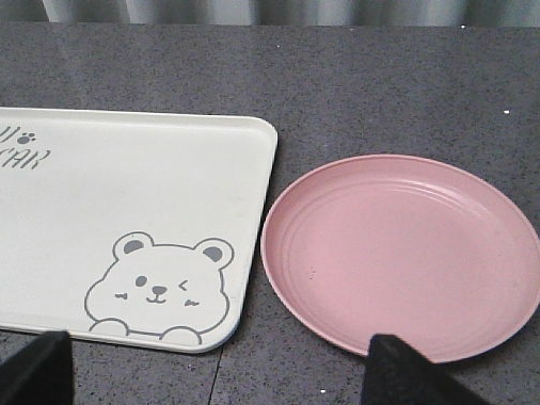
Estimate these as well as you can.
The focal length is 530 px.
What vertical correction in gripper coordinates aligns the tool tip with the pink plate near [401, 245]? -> Down: 8.2 cm
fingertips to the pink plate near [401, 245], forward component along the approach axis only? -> Approx. 28.4 cm
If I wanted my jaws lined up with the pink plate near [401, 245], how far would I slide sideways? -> Right: 14.2 cm
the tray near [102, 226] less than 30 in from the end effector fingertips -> Yes
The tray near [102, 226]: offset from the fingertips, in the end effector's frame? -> Left: 10.1 cm, down: 8.5 cm, forward: 33.7 cm
